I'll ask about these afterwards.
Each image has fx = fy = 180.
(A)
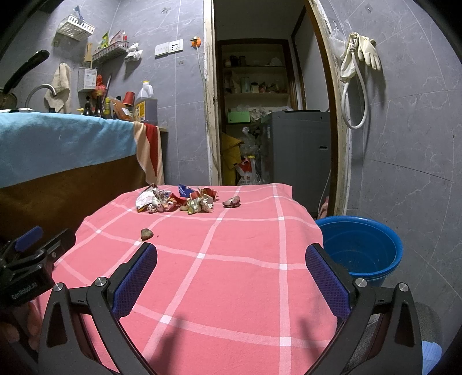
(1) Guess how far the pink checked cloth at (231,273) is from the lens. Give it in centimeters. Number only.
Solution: 18.7
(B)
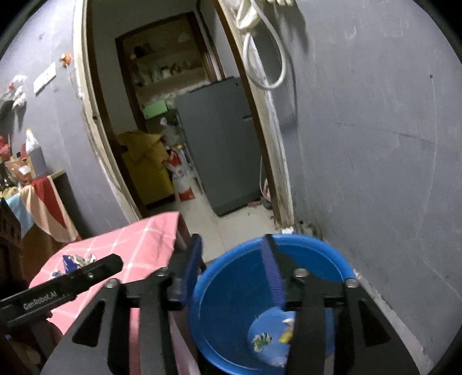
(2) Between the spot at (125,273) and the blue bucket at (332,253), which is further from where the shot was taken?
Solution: blue bucket at (332,253)
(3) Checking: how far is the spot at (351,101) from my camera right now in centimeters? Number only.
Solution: 36.7
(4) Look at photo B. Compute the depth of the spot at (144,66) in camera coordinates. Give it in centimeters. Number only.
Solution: 142.2
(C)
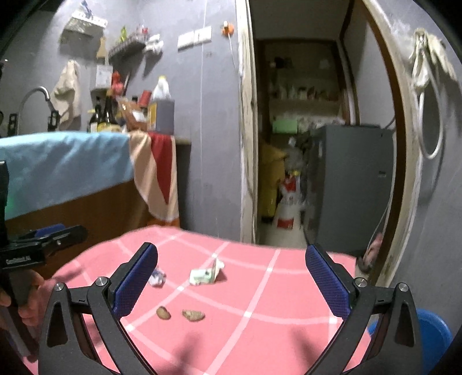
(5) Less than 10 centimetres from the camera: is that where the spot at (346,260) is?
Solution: No.
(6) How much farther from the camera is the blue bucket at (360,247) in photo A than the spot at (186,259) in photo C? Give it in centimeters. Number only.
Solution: 10.7
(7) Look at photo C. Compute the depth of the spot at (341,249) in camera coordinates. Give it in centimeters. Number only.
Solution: 91.8
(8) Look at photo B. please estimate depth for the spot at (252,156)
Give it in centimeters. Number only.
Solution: 113.4
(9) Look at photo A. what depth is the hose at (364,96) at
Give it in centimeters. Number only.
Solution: 58.9
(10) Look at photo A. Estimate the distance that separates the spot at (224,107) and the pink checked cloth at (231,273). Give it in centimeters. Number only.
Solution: 204.7
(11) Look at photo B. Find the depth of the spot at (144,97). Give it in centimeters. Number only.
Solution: 154.7
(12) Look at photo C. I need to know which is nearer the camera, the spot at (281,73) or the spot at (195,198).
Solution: spot at (195,198)
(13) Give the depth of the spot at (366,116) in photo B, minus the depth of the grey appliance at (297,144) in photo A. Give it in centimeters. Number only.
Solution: -82.3
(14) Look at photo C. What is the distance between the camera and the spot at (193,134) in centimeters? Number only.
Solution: 67.5
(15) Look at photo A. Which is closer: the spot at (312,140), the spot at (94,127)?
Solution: spot at (94,127)
